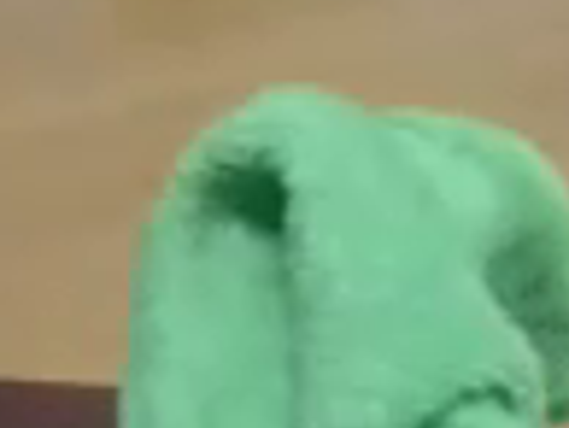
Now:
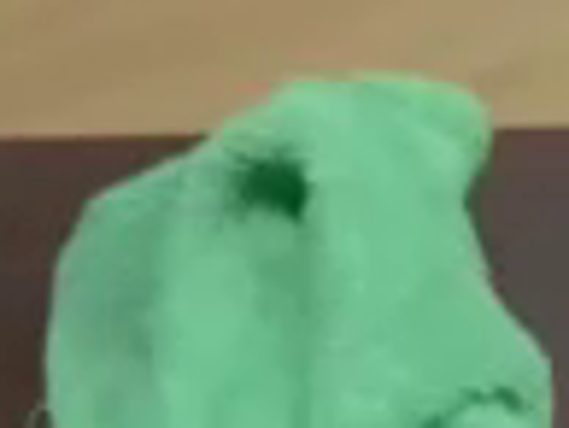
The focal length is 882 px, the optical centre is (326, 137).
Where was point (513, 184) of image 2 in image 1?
out of view
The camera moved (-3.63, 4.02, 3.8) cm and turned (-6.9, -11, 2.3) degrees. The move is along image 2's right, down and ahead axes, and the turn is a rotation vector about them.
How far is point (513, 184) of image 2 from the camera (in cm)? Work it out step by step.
In image 1: out of view, so can't triangulate
Depth by eye ≈ 17.5 cm
